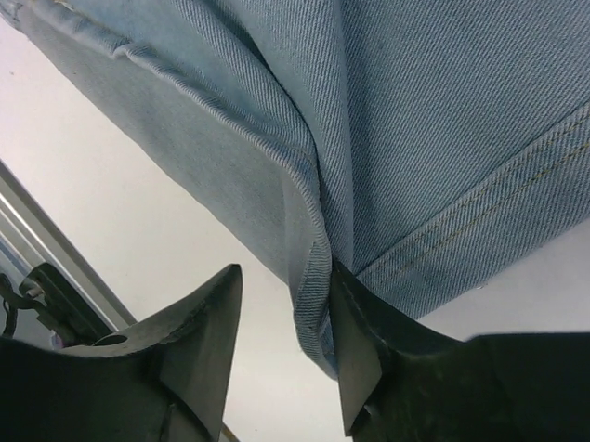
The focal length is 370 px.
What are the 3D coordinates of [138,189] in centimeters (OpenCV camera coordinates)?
(-8.9, -1.8, 21.0)

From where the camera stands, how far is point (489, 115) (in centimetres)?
11.5

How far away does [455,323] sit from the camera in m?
0.17

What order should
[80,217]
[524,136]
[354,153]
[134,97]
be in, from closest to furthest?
[524,136], [354,153], [134,97], [80,217]

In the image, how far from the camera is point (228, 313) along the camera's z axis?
117 millimetres

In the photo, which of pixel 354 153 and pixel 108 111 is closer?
pixel 354 153

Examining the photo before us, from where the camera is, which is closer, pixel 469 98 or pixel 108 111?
pixel 469 98

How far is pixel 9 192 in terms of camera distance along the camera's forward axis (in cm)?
26.9

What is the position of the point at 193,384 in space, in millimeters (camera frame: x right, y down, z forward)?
(-21, 35, 77)

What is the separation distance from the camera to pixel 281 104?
136 millimetres

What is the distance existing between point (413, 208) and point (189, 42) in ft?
0.36

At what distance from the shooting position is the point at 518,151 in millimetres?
116

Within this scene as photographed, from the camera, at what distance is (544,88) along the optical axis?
0.11 metres

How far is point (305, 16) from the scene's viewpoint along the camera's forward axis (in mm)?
115

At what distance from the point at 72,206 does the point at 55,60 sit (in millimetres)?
99

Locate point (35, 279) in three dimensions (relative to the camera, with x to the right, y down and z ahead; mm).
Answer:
(-207, 47, 293)

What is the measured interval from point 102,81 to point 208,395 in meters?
0.16

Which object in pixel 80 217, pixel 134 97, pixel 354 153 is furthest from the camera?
pixel 80 217

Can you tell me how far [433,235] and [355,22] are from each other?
3.09 inches

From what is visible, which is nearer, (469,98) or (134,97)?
(469,98)

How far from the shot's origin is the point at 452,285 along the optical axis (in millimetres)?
142

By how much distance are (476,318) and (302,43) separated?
0.435 feet

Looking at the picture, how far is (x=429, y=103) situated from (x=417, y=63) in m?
0.01
